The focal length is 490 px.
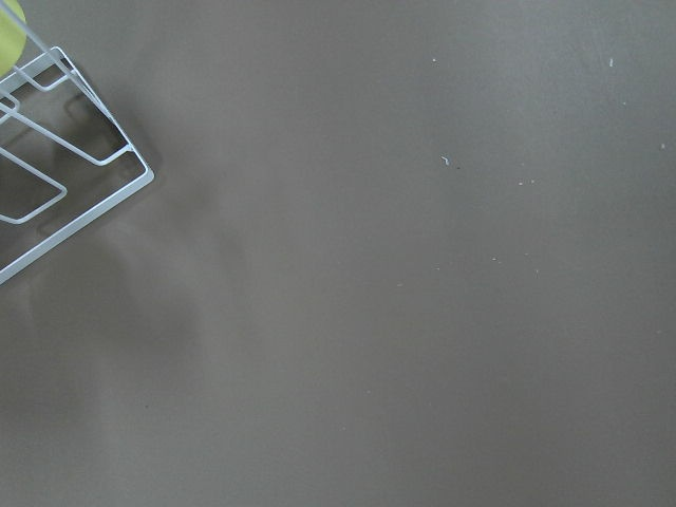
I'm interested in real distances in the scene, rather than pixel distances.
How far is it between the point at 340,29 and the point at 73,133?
0.231 m

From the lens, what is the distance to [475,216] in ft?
1.248

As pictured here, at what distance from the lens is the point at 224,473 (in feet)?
1.130

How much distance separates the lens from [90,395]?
13.88 inches

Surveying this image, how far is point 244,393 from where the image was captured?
354 millimetres

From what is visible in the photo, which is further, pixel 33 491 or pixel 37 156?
pixel 37 156

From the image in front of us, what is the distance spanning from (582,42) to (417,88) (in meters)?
0.146

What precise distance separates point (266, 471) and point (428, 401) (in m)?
0.125

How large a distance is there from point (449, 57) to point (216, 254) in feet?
0.811

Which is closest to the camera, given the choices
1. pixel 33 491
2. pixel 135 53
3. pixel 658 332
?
pixel 33 491

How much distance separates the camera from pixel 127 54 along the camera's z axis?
0.401 metres

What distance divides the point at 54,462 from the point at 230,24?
360 millimetres

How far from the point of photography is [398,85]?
1.309 ft

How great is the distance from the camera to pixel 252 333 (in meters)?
0.362

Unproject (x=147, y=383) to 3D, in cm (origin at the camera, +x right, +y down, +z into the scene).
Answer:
(-13.8, 9.2, 35.5)

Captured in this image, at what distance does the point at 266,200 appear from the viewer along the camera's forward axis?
380 millimetres

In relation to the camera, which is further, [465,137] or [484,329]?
[465,137]

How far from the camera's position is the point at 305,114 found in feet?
1.291

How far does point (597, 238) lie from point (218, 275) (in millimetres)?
292

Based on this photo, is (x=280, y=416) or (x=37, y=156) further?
(x=37, y=156)

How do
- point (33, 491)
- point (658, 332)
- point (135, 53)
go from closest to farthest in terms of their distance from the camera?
1. point (33, 491)
2. point (658, 332)
3. point (135, 53)

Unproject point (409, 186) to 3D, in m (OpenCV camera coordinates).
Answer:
(0.055, -0.055, 0.384)

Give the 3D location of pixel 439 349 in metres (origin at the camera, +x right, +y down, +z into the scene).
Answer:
(0.075, 0.068, 0.362)
